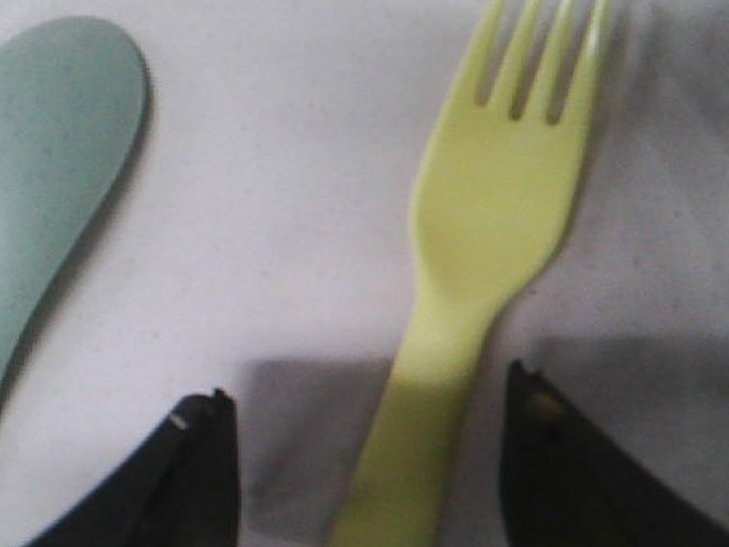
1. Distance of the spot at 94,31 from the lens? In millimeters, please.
It's 143 mm away.
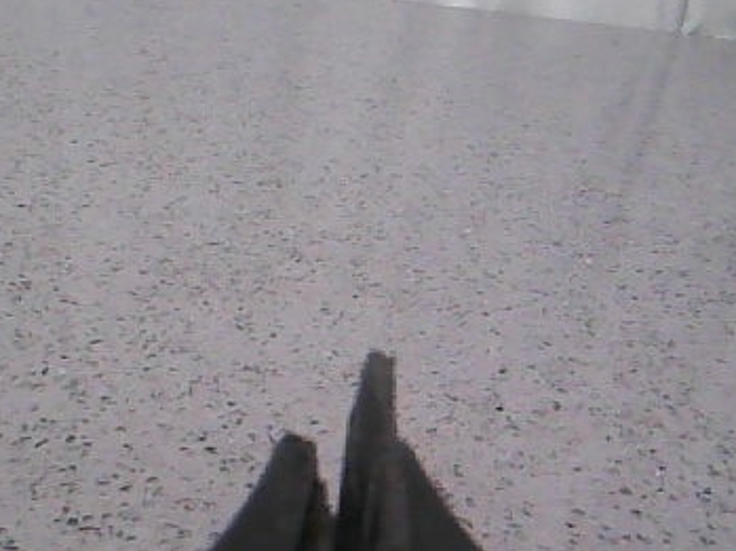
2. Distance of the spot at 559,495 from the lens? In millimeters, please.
It's 245 mm away.
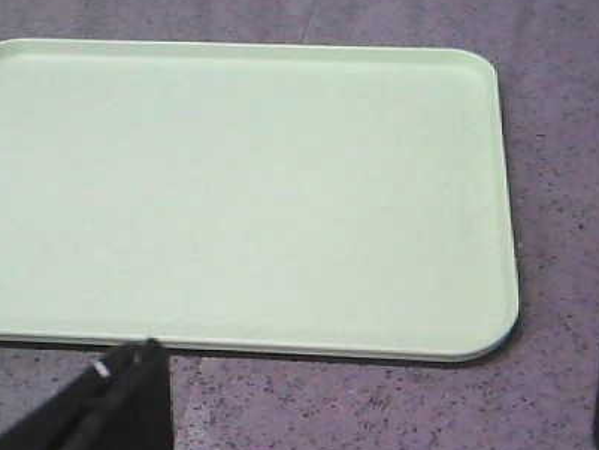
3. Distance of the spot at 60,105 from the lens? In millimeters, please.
It's 509 mm away.
